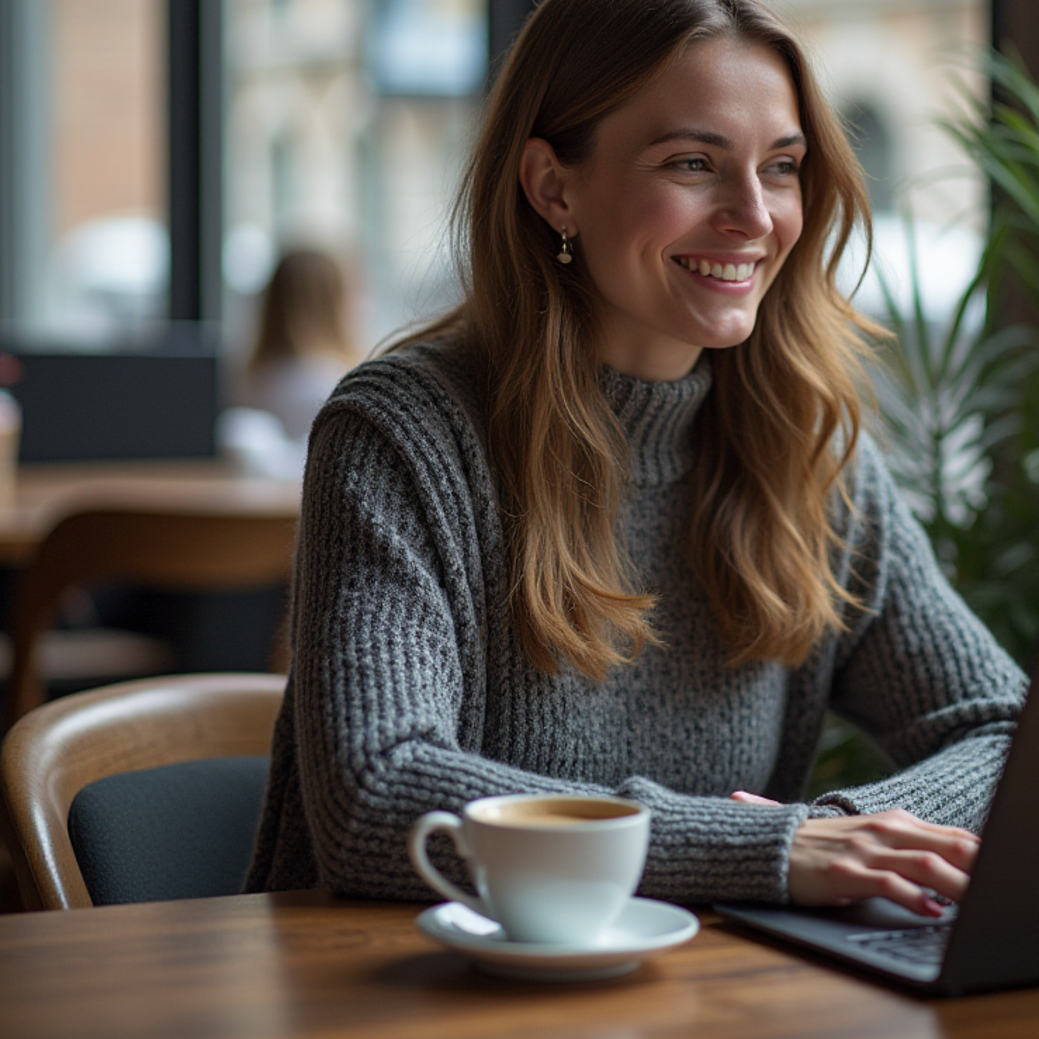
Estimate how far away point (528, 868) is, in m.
0.981
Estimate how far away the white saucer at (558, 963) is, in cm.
98.8
